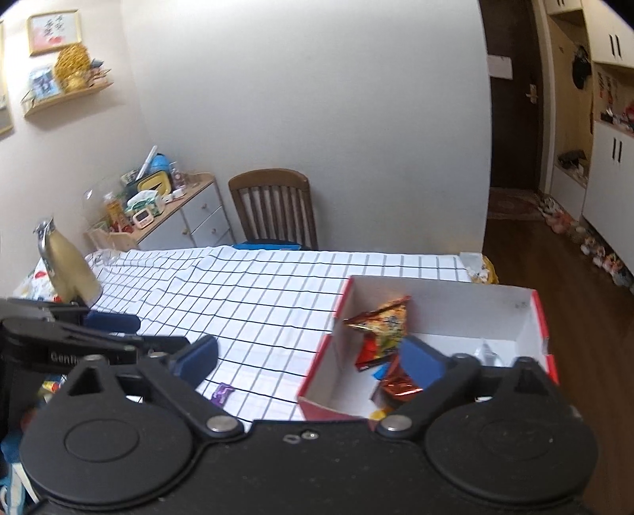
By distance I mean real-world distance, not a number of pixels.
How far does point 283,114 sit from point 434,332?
98.1 centimetres

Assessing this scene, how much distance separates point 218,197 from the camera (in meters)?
1.29

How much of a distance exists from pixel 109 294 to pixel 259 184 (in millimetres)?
755

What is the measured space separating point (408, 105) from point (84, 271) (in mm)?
1147

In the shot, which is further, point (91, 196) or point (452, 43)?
point (91, 196)

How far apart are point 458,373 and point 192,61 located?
1360 millimetres

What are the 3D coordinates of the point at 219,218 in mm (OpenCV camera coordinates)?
(-421, -237, 1300)

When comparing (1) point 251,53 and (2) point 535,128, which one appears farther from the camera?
(2) point 535,128

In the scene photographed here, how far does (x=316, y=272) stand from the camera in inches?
22.53

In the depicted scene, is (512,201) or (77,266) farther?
(512,201)

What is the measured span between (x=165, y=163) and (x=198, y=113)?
0.28 m

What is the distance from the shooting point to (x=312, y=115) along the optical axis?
100.6 cm

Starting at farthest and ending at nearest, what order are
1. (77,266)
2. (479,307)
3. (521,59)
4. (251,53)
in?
1. (521,59)
2. (251,53)
3. (77,266)
4. (479,307)

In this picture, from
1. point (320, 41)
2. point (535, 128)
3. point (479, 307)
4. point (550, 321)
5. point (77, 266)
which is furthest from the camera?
point (535, 128)

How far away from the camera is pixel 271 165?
1171 mm

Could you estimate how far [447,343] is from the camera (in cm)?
37.6

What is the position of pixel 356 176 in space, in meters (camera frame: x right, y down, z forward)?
(0.177, -0.369, 1.117)

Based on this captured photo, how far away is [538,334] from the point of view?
256mm

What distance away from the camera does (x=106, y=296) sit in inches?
25.27

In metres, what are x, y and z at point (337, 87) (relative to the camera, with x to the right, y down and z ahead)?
(0.093, -0.662, 0.919)

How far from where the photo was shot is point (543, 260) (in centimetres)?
143.0

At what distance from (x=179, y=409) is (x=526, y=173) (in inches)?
115.59

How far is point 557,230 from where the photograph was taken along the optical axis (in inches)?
63.17
